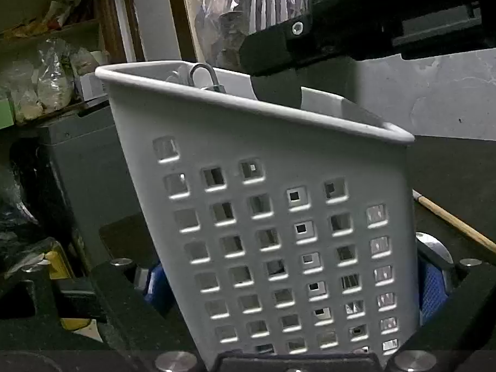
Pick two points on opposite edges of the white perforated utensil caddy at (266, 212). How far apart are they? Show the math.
True size: about 7.0 cm
Endpoints: (145, 216), (411, 208)
Apparent size = sqrt((411 - 145)^2 + (216 - 208)^2) = 266 px
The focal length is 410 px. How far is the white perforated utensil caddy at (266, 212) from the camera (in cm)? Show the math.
Distance = focal length * true size / apparent size = 410 * 7.0 / 266 = 10.8 cm
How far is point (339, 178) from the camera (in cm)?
10.3
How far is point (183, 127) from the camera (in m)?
0.096
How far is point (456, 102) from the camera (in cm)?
57.1
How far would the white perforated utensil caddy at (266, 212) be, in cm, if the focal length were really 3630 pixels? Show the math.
Distance = focal length * true size / apparent size = 3630 * 7.0 / 266 = 95.5 cm
